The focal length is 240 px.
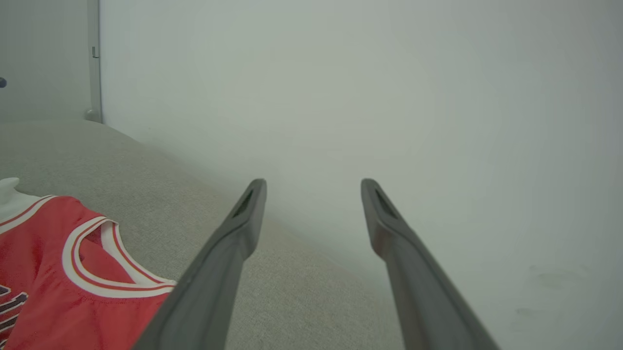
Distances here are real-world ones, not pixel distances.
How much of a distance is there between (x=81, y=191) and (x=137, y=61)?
54.4cm

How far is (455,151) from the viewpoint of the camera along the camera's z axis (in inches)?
17.84

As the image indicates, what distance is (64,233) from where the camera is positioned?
0.273 metres

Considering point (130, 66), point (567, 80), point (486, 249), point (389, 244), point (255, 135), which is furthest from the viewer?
point (130, 66)

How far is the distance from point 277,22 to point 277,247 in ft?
1.572

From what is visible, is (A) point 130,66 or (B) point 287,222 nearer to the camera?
(B) point 287,222

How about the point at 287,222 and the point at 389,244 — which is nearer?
the point at 389,244

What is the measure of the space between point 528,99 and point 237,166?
25.60 inches

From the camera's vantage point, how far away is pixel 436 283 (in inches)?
2.38

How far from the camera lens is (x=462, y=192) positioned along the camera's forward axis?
46.6 centimetres

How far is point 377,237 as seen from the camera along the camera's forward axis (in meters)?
0.084

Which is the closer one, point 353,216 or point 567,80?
point 567,80

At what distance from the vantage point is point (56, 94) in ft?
2.383

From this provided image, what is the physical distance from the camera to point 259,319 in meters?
0.289

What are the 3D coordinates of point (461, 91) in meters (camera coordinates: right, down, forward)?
(0.275, -0.148, 0.425)

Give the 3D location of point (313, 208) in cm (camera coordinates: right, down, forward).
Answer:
(0.7, 9.1, 60.6)

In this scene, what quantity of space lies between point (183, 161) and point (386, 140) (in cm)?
61.4

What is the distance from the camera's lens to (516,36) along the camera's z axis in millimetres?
372

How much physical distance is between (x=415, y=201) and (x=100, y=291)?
0.524 metres

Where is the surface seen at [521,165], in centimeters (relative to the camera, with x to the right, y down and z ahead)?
(38.4, -1.3, 41.8)

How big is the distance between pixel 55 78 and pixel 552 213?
1.350 meters

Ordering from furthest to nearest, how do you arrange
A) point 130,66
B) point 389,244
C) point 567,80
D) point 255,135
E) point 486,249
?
1. point 130,66
2. point 255,135
3. point 486,249
4. point 567,80
5. point 389,244

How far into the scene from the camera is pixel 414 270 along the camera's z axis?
0.065 metres
